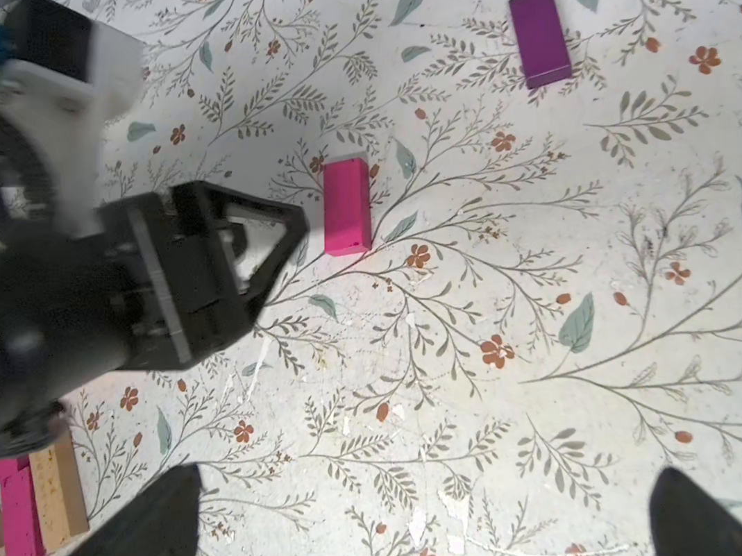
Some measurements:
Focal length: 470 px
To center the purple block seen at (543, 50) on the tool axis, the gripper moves 7.2 cm right and 4.9 cm up.
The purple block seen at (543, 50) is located 27.2 cm from the end effector's fingertips.
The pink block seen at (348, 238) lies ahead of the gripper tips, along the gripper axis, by 21.6 cm.
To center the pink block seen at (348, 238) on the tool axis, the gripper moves 5.5 cm left and 5.8 cm down.
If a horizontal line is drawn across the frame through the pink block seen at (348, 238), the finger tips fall below it.
